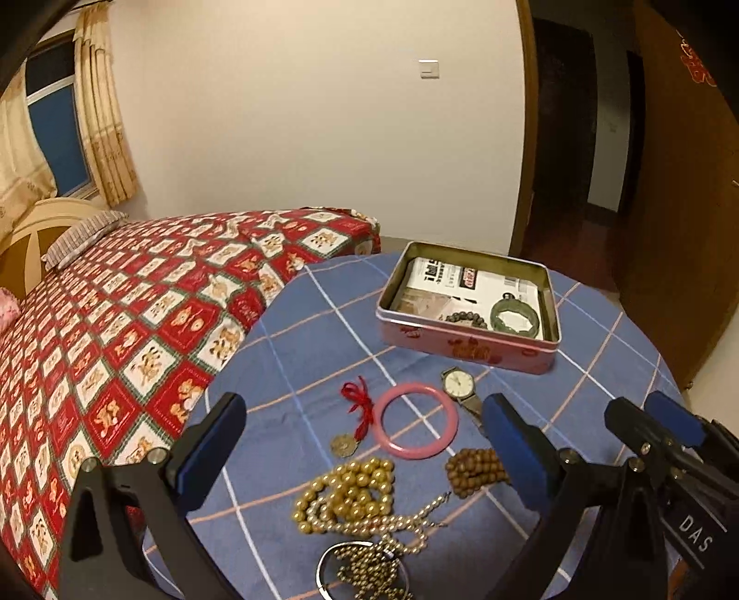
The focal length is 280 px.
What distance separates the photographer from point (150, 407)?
0.854 feet

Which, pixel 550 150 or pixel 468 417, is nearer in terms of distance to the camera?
pixel 468 417

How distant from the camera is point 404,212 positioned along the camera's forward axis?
1425 mm

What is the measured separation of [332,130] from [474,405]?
145.8 cm

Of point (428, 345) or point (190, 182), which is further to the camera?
point (190, 182)

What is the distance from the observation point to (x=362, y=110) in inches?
43.98

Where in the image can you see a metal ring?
(351, 568)

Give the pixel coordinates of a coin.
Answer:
(358, 406)

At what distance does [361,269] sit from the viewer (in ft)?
1.38

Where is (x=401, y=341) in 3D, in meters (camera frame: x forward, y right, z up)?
(0.301, 0.043, -0.029)

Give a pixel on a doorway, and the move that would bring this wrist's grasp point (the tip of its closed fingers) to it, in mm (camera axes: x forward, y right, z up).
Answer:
(578, 148), offset (1623, 2085, 1637)

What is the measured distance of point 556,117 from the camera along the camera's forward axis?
1.66 m

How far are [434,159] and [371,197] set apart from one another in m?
0.41

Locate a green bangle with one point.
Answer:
(514, 316)

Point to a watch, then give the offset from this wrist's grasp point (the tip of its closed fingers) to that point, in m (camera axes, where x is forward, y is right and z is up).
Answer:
(458,384), offset (0.124, 0.093, -0.032)

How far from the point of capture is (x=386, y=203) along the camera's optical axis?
142.7 cm

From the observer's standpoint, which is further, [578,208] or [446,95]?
[578,208]

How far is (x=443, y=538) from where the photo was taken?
156 millimetres

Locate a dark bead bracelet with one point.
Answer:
[467, 316]

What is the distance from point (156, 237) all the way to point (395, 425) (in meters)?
0.97

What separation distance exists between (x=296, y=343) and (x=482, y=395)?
0.21 meters

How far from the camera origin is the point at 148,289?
0.48 meters

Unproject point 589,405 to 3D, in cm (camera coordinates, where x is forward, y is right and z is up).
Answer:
(21.3, 23.8, -9.4)
